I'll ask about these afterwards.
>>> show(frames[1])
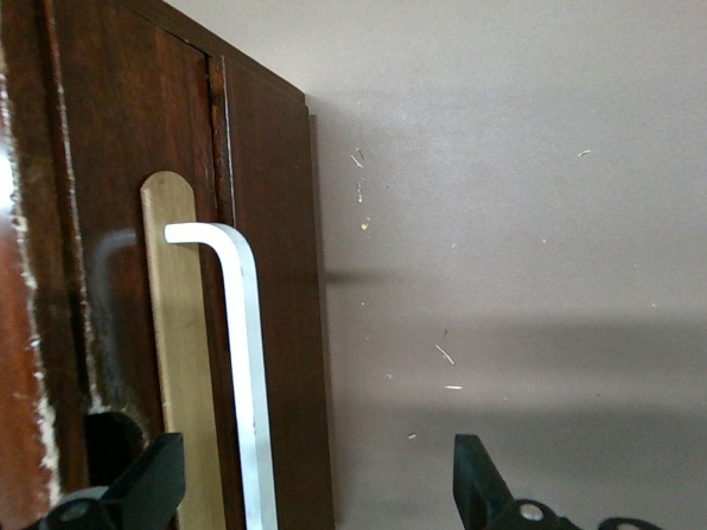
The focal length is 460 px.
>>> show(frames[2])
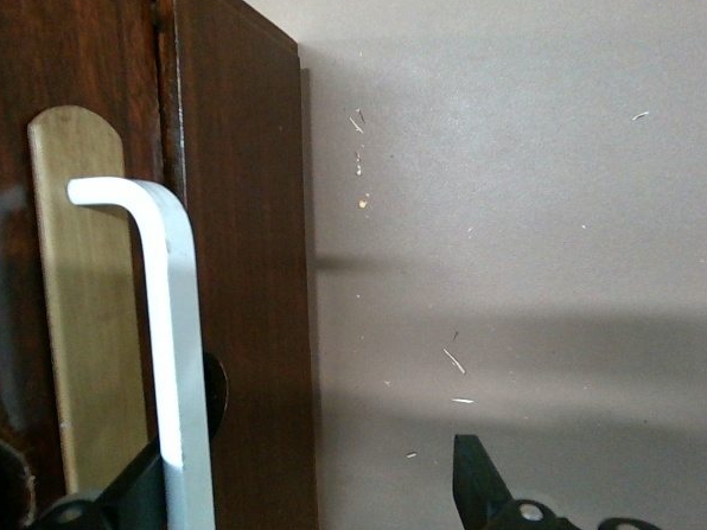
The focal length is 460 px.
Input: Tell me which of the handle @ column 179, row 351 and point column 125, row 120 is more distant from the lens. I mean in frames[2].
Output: point column 125, row 120
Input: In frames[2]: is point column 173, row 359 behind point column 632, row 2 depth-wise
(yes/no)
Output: No.
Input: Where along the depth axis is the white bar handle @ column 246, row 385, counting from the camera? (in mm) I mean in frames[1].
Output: 170
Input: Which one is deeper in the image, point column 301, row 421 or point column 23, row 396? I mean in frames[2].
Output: point column 301, row 421
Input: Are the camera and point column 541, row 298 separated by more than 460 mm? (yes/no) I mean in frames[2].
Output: No.
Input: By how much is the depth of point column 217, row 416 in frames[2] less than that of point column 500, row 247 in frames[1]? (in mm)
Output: 110
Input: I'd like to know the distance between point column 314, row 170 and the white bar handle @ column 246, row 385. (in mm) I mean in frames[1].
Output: 190
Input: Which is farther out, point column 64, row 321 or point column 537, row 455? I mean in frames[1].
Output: point column 537, row 455
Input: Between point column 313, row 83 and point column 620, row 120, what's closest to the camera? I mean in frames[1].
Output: point column 620, row 120
